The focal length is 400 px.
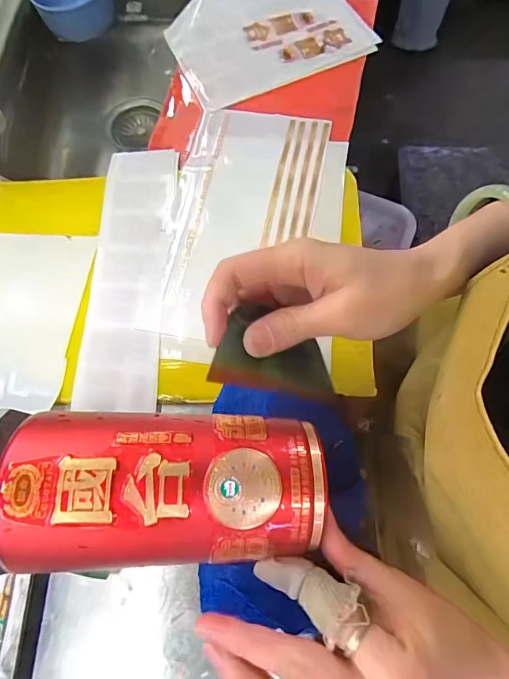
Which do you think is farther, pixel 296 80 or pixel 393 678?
pixel 296 80

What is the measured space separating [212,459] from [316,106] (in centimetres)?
42.7

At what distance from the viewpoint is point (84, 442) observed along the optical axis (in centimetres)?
22.1

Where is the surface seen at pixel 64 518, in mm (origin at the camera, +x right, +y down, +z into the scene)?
(-90, 85, 191)

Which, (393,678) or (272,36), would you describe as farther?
(272,36)

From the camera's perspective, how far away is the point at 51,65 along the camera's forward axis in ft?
2.078

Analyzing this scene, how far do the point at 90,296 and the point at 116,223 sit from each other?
8.1 centimetres

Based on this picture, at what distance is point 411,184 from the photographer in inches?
44.54

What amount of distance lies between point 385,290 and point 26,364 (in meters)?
0.323

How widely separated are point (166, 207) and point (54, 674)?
394 millimetres

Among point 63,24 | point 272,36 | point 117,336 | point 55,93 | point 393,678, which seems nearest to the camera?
point 393,678

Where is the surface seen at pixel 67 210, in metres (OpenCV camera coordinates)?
(-0.194, -0.134, 0.420)

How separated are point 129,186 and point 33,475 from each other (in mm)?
319

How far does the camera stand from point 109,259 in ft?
1.302

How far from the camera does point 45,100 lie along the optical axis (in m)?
0.676

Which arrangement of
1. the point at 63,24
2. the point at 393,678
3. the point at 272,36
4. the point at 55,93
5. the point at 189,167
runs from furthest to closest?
the point at 55,93 > the point at 63,24 > the point at 272,36 > the point at 189,167 > the point at 393,678

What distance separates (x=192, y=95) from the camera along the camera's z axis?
46.4 centimetres

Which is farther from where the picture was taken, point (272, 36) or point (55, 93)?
point (55, 93)

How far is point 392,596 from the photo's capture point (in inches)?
8.55

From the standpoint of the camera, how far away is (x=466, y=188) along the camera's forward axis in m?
1.163

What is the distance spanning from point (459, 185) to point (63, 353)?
1182 millimetres

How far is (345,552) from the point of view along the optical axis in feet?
0.763

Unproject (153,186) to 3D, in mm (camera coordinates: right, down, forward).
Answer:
(-104, -159, 418)
